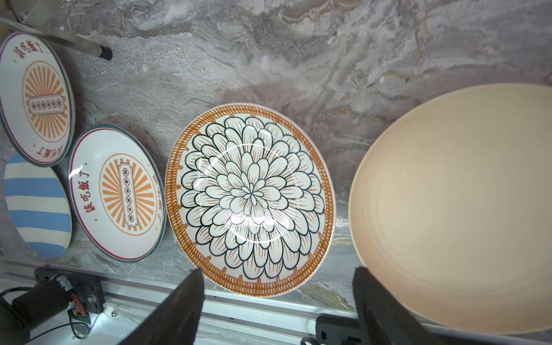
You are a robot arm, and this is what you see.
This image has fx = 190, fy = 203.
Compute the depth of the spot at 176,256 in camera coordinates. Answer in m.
The camera is 0.304 m from the spot at 176,256.
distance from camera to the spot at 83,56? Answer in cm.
29.8 cm.
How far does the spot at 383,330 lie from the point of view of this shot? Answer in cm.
The depth is 7.0 cm.
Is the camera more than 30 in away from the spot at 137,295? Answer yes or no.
No.
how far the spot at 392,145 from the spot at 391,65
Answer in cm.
My estimate is 7.3 cm.
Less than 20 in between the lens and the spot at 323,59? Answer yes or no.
Yes.
